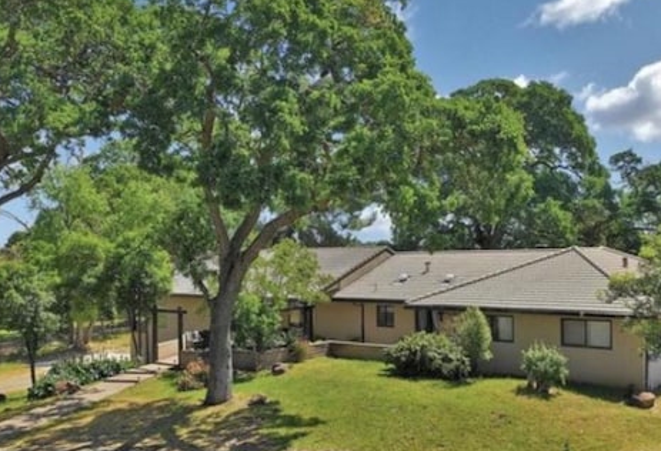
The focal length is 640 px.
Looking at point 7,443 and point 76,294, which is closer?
point 7,443

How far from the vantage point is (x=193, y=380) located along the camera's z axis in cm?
2228

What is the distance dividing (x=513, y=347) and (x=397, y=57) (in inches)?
449

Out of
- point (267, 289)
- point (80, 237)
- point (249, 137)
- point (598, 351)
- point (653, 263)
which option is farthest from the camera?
point (80, 237)

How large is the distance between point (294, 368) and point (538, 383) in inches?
375

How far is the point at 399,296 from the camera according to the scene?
1102 inches

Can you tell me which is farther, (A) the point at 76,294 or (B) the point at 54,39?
(A) the point at 76,294

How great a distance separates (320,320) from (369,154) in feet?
57.0

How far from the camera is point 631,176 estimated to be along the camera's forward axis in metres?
51.4

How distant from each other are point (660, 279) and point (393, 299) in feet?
51.5

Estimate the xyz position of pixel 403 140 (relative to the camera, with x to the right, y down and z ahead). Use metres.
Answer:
(1.70, -1.97, 14.88)

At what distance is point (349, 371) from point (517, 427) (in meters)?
8.69

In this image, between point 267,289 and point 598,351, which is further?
point 267,289

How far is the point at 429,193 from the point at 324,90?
11.7 feet

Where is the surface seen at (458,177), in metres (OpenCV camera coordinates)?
(3.42, -1.27, 16.92)

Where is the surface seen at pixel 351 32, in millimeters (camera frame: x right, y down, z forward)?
(529, -4701, 15700)

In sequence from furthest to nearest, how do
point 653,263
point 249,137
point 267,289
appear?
point 267,289 → point 249,137 → point 653,263

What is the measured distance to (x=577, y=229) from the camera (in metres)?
44.9

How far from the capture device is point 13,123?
15.3m

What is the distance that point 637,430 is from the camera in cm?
1552

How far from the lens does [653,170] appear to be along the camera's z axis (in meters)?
48.7

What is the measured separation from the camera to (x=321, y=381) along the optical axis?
21.8m

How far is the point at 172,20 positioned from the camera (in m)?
16.6
